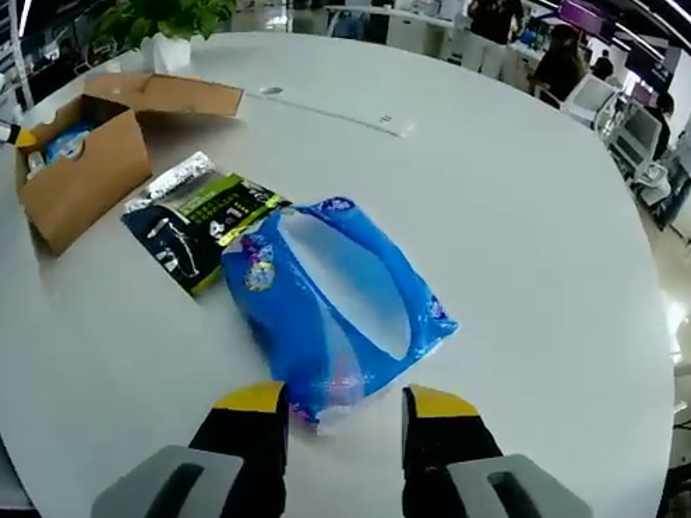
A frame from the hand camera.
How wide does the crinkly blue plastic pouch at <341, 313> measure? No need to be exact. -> Roughly 4 in.
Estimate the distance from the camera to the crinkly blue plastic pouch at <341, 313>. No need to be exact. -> Roughly 5 in.
